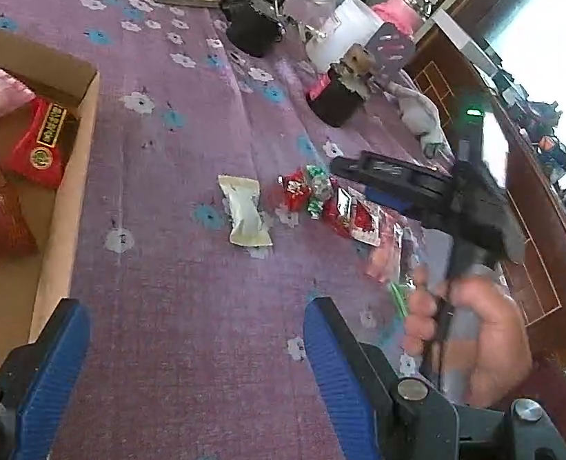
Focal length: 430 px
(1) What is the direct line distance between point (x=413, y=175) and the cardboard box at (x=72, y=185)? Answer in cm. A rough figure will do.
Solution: About 22 cm, straight-line.
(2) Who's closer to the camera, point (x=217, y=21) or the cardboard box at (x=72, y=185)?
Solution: That's the cardboard box at (x=72, y=185).
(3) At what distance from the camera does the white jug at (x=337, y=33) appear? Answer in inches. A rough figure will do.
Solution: Roughly 21 in.
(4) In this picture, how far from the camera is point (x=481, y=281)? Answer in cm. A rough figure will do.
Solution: About 28 cm.
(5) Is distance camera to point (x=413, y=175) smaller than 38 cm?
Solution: yes
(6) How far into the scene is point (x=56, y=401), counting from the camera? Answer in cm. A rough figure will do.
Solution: Depth: 8 cm.
